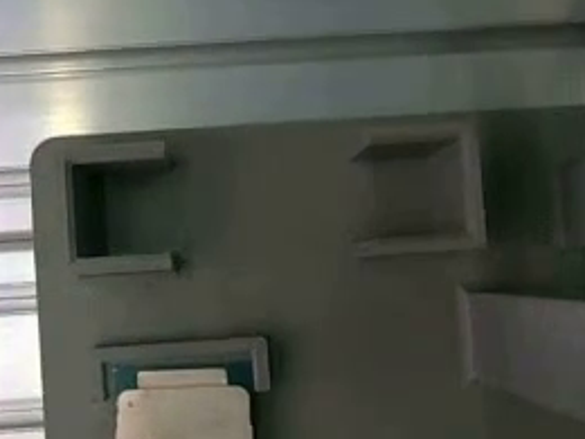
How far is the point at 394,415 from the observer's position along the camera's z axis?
0.990ft

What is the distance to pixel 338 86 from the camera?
31.0 cm

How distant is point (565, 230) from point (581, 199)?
17 mm

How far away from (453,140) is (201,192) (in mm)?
85

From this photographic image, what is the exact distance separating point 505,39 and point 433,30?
0.026m

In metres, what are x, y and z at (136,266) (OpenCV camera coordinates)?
(-0.046, 0.014, 0.257)

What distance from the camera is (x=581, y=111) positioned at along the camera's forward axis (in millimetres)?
313

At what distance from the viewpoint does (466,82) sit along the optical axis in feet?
1.032

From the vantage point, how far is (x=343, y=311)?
0.301 metres

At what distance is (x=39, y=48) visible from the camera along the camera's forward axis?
0.991ft

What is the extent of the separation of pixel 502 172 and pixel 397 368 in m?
0.076

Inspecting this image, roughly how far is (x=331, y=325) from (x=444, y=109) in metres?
0.085

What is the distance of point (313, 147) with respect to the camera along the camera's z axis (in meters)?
0.303

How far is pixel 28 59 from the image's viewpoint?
0.302 metres

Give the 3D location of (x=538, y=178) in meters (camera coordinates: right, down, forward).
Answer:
(0.084, -0.014, 0.310)

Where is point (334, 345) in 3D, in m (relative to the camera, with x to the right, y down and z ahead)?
(0.014, 0.042, 0.301)

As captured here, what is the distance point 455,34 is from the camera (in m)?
0.316

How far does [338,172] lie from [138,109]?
0.236 ft
